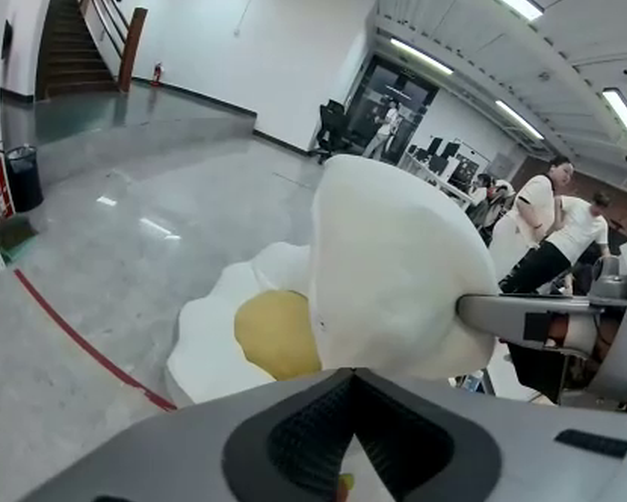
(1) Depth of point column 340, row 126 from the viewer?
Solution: About 3.23 meters.
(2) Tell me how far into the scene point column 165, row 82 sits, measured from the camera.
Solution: About 3.44 meters.
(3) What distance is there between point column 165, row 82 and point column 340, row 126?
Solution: About 3.46 meters.
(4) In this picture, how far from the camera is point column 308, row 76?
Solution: About 3.08 meters.
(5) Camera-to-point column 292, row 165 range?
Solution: About 3.09 meters.
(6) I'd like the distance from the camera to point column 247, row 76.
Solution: About 3.23 meters.
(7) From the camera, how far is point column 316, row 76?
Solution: About 3.06 meters.
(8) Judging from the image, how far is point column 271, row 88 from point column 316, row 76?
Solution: About 0.75 meters.
